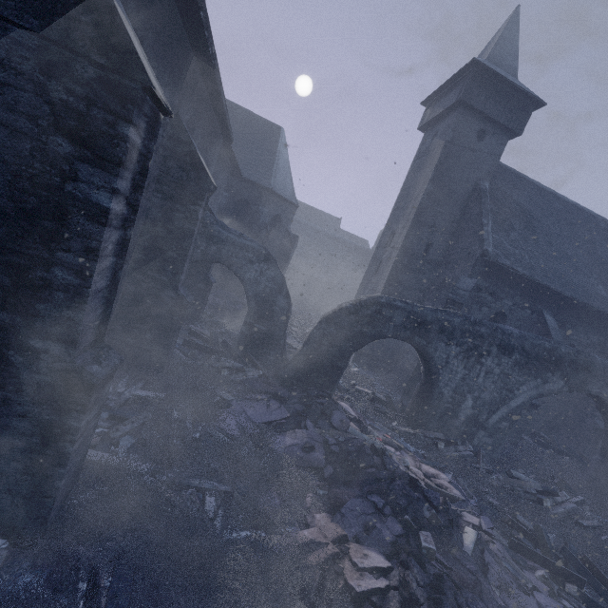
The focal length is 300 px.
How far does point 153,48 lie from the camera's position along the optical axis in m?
4.78

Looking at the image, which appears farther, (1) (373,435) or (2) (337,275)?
(2) (337,275)

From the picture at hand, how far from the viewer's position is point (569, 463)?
13.0m

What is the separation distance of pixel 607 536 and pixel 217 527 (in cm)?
1067

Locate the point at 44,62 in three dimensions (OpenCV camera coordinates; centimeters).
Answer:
(-217, -202, 254)

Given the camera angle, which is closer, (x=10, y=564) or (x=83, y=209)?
(x=83, y=209)

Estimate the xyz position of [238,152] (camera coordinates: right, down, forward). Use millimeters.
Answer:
(-4181, -9735, 19531)

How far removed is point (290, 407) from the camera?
8.00 meters

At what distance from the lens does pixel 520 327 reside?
14273 millimetres

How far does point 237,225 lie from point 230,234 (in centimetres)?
1071

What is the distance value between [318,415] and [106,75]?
293 inches

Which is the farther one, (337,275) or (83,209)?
(337,275)

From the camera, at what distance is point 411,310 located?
936cm

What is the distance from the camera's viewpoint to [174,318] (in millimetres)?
7328

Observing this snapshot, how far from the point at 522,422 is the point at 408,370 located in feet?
16.8

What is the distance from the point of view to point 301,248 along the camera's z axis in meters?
37.1

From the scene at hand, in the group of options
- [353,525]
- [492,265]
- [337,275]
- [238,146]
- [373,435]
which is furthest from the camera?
[337,275]

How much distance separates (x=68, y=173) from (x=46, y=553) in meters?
3.93

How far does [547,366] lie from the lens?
9.93m

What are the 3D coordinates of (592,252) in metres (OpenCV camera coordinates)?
(15.60, -2.80, 16.45)

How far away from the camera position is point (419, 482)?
6508mm

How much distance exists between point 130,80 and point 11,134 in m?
1.12

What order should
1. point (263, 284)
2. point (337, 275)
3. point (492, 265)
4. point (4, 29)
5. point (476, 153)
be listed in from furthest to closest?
1. point (337, 275)
2. point (476, 153)
3. point (492, 265)
4. point (263, 284)
5. point (4, 29)
